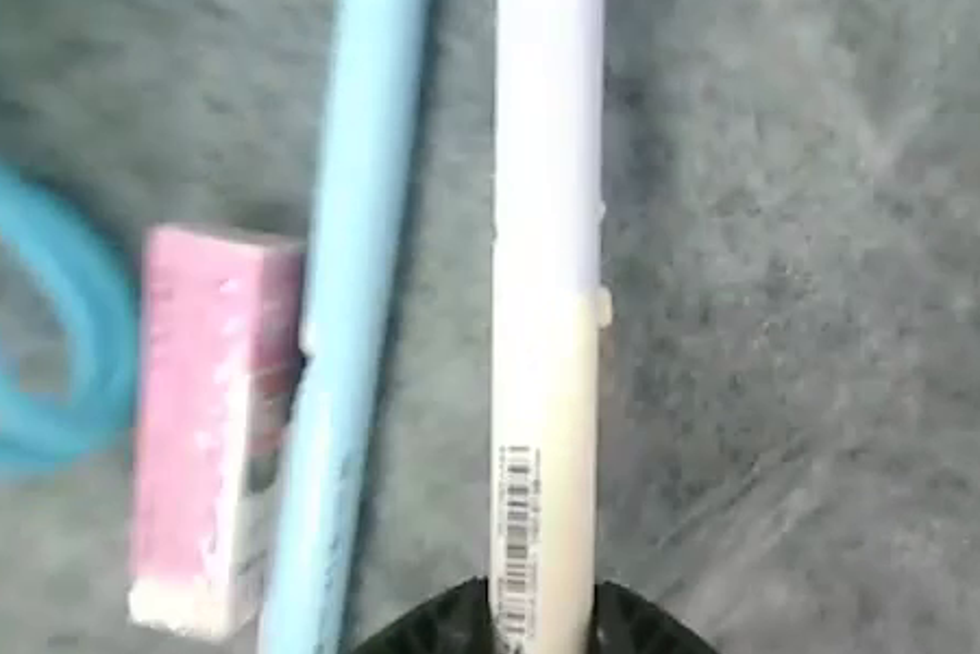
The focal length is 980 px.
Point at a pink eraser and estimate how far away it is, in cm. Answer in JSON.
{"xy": [221, 288], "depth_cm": 14.0}
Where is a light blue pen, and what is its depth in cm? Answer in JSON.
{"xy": [338, 445], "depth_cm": 15.2}
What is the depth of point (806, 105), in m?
0.154
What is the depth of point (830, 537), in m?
0.178
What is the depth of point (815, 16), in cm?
15.0
